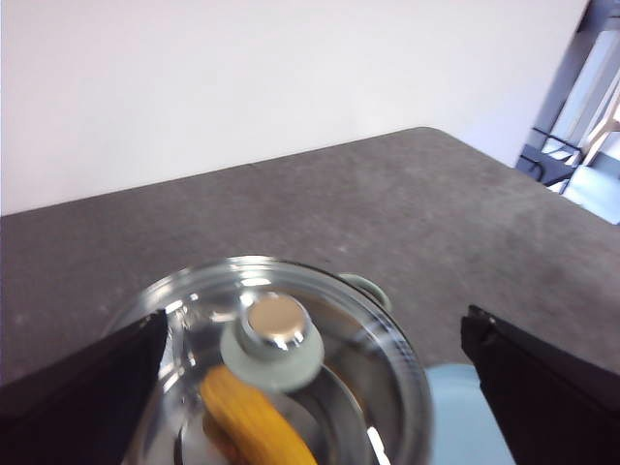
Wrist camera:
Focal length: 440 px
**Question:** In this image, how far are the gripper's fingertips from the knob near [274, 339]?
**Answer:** Around 161 millimetres to the knob near [274, 339].

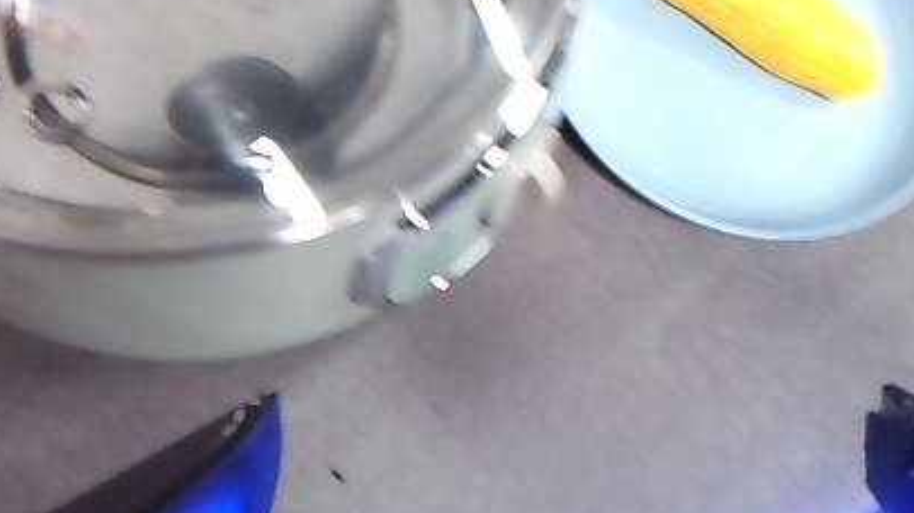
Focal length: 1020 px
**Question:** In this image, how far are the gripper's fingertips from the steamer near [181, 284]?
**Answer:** Around 174 millimetres to the steamer near [181, 284].

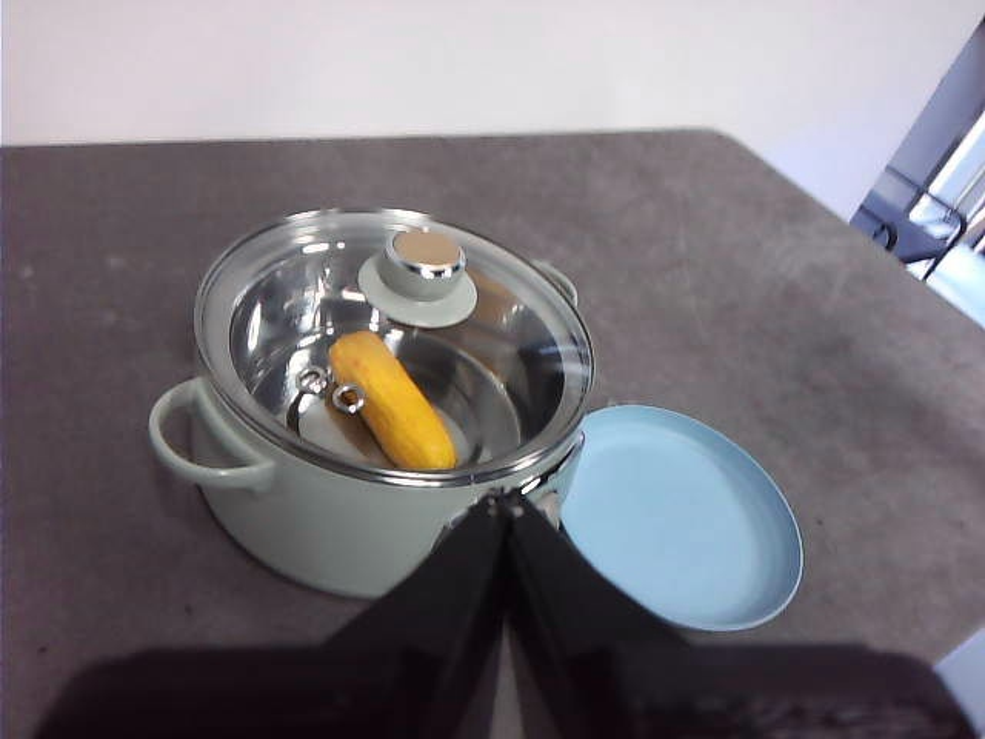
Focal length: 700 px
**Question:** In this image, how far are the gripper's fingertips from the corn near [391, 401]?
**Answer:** Around 321 millimetres to the corn near [391, 401].

